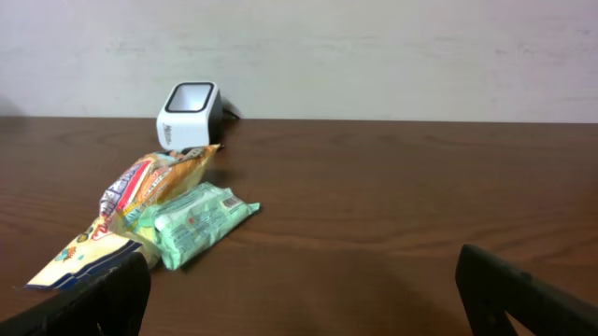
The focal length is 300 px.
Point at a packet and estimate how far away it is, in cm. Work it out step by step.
Position in the image: (193, 219)
Opposite edges: (185, 194), (216, 241)
Apparent span = sqrt((216 - 185)**2 + (241 - 194)**2) = 56 px
Actual span ~ 6.4 cm
Depth = focal length * actual span / apparent span = 300 * 6.4 / 56 = 34.3 cm
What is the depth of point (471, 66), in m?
0.535
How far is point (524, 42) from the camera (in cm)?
50.8
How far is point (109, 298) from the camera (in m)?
0.074
